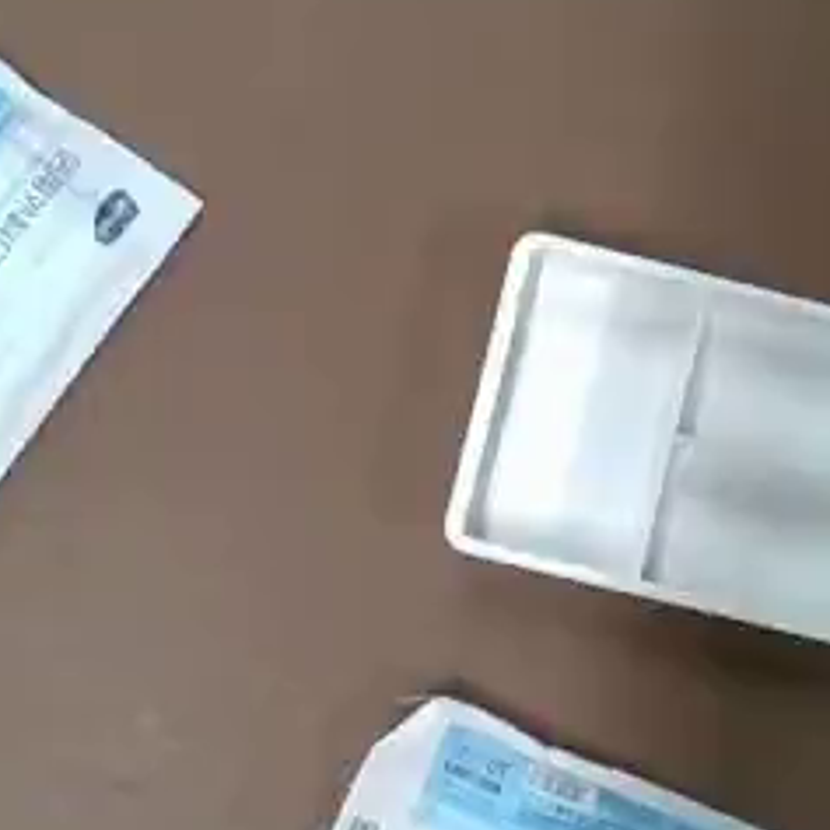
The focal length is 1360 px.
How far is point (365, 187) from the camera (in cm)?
63.0
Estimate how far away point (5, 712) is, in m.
0.627
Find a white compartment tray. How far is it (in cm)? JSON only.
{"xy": [702, 443], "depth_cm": 62.2}
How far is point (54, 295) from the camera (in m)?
0.622
